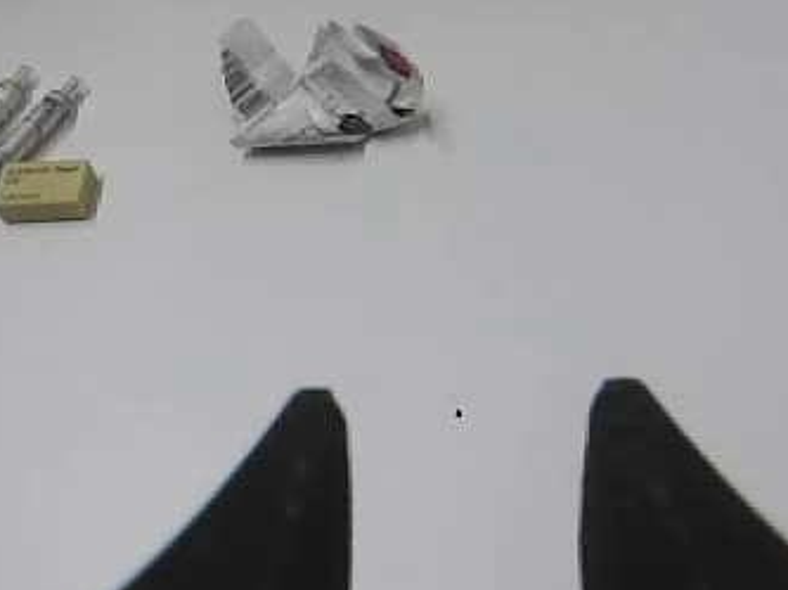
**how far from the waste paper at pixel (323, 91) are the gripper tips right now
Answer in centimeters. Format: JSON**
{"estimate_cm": 32.9}

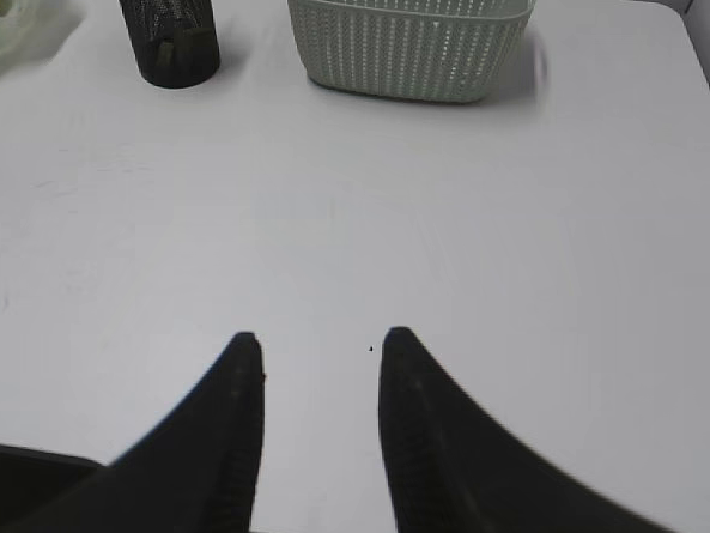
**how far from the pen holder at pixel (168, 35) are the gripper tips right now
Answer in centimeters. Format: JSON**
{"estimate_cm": 44.8}

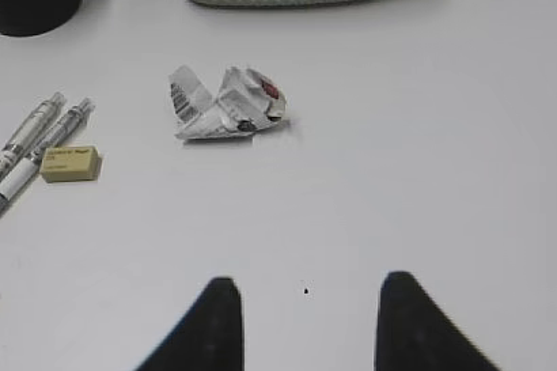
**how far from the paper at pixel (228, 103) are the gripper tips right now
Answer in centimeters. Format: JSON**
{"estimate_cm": 34.5}

